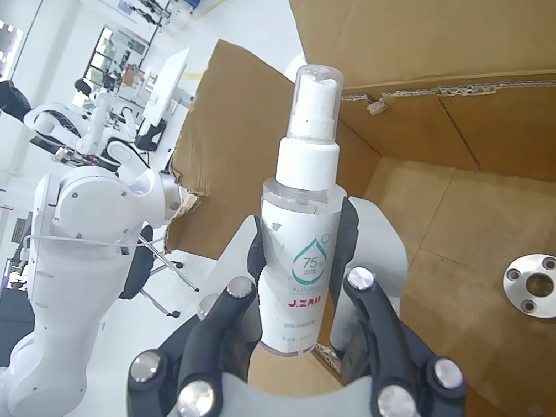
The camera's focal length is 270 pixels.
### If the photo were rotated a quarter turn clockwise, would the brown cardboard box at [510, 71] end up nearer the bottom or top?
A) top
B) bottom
B

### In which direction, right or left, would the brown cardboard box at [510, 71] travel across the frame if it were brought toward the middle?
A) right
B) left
B

